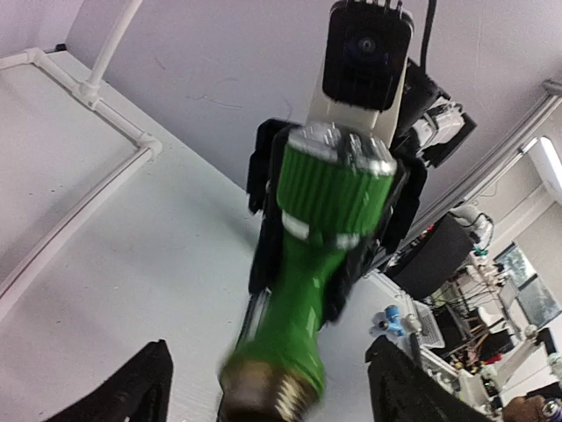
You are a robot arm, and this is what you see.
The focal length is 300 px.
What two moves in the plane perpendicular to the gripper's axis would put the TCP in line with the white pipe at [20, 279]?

Left 29.2 centimetres, then down 9.7 centimetres.

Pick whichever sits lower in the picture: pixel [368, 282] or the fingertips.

The fingertips.

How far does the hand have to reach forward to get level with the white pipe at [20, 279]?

12.7 centimetres.

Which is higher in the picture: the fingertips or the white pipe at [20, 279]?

The white pipe at [20, 279].

